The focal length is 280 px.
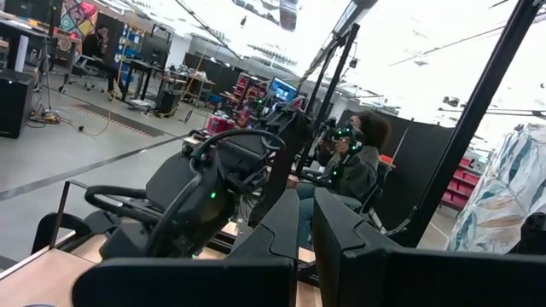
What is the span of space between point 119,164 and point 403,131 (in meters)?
3.755

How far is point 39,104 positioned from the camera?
372.2 cm

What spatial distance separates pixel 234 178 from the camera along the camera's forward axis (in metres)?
0.338

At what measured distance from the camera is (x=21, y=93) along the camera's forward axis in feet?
9.186

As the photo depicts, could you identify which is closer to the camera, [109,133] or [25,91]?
[25,91]

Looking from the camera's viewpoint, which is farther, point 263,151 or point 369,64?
point 369,64

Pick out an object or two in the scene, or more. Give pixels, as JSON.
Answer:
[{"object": "person", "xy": [354, 162]}]

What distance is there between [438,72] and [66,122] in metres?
5.717

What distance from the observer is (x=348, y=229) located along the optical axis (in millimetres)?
70

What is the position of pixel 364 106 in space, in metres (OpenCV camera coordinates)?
(1.719, -0.947, 5.271)

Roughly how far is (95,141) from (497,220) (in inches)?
169.43

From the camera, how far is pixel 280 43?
534.0 centimetres

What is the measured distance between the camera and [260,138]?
430 millimetres

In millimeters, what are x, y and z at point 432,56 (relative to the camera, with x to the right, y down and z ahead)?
(2567, -1607, 4442)

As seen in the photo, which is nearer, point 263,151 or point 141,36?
point 263,151

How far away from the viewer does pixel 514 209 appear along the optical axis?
195.0 cm

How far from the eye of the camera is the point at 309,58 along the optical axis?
5.339 metres

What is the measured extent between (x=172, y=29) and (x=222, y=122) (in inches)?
178.88
